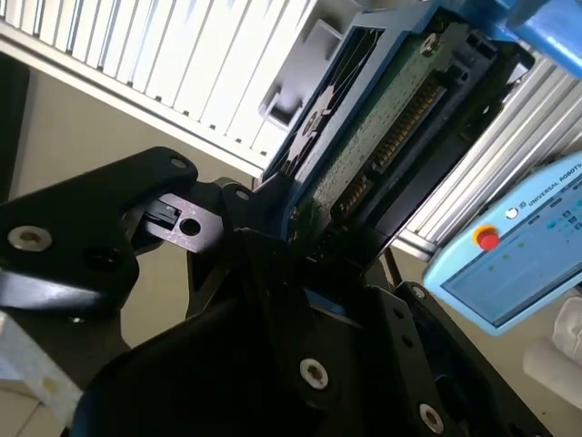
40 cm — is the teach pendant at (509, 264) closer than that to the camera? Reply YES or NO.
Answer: NO
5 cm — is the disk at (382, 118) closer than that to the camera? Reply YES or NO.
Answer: NO
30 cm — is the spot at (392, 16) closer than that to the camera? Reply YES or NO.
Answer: YES
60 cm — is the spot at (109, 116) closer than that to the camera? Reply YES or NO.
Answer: NO
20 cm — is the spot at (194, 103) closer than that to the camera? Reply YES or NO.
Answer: NO
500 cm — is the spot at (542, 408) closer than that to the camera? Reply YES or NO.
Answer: YES
